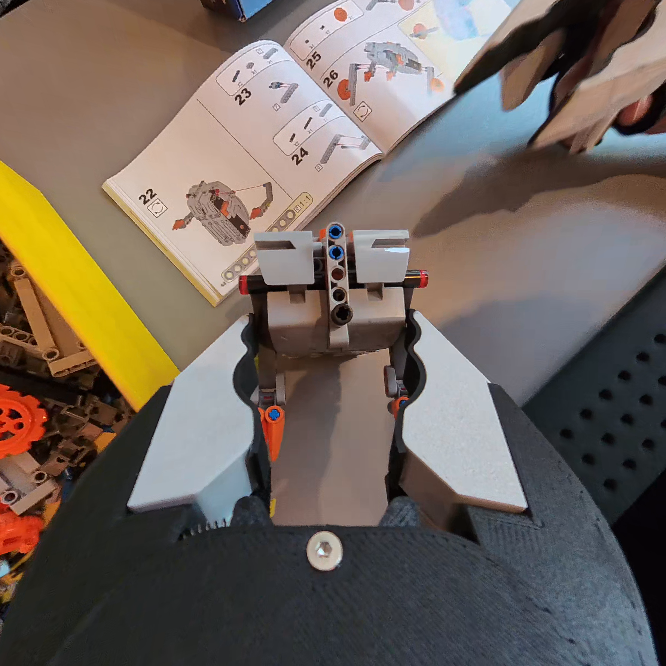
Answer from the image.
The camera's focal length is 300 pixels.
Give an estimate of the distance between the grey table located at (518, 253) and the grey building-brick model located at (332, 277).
~21.2 cm.

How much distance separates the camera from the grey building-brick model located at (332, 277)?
~11.6 cm.

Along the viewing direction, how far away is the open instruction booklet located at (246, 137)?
~22.9 cm.

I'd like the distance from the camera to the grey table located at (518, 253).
~25.3 cm.

